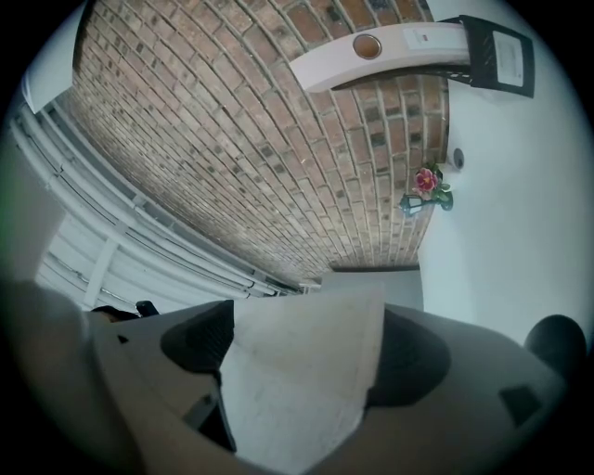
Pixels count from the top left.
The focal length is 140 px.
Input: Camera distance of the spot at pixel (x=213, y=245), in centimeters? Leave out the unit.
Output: 147.2
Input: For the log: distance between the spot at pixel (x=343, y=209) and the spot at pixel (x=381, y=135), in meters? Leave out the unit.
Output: 0.343
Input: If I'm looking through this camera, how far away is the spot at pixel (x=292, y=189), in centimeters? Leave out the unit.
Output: 57.7
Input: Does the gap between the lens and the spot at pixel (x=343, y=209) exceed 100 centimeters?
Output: No.
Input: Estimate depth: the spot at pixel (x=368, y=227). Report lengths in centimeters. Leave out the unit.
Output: 68.6
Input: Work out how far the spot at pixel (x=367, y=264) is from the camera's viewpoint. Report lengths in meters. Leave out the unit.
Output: 1.094
